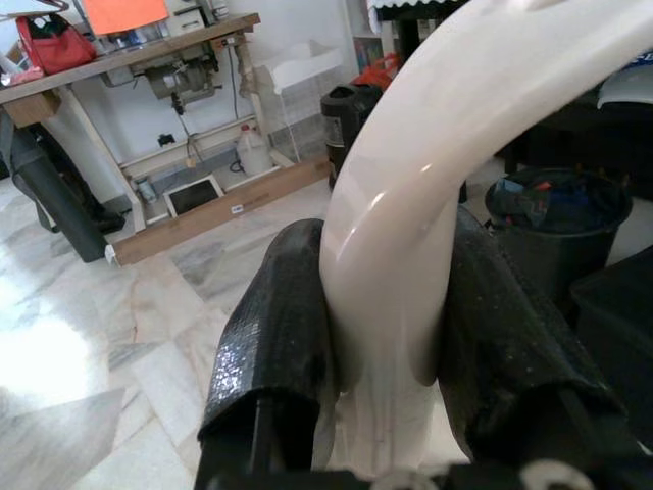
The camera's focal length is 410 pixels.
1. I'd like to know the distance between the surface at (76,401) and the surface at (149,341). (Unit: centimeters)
23.3 centimetres
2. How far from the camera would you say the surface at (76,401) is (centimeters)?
111.8 centimetres
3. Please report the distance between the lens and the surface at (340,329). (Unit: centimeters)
7.0 centimetres
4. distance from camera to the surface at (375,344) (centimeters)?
6.7 centimetres
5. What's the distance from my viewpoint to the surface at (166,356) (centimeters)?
117.2 centimetres
